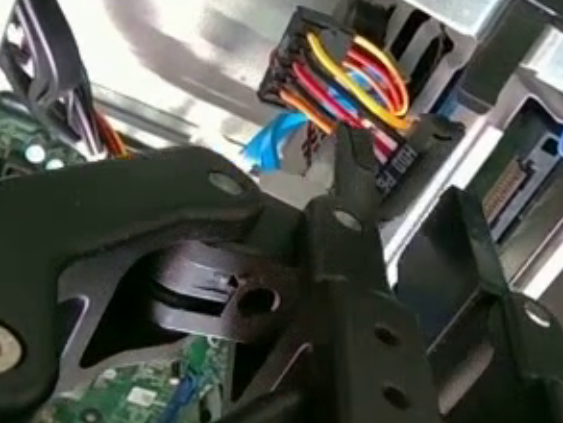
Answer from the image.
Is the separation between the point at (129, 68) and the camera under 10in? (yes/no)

No

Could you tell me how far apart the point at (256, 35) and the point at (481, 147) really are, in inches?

6.2in

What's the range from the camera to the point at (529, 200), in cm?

20.2cm

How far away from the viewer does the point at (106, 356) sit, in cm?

11.2cm

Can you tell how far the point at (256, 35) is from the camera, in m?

0.331m

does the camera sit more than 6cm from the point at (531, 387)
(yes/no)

Yes

